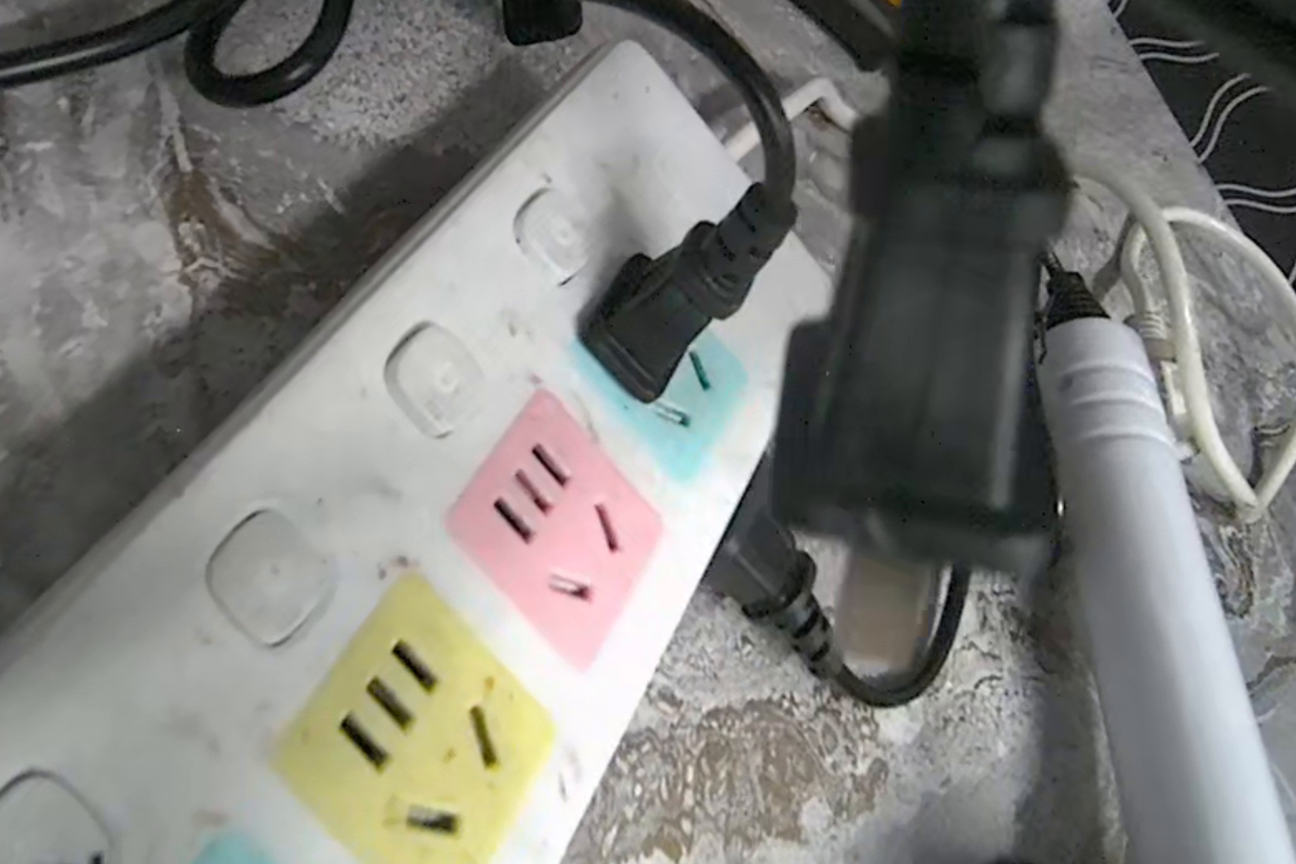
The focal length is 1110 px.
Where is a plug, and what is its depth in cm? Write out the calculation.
Position in the image: (686, 286)
Endpoints: (605, 371), (767, 189)
Apparent size = √((767 − 605)² + (371 − 189)²) = 244 px
Physical size ≈ 4.5 cm
Depth = focal length × physical size ÷ apparent size = 1110 × 4.5 ÷ 244 = 20.5 cm
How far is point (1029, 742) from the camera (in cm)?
28.5
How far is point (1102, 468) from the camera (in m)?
0.30
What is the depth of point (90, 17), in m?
0.20
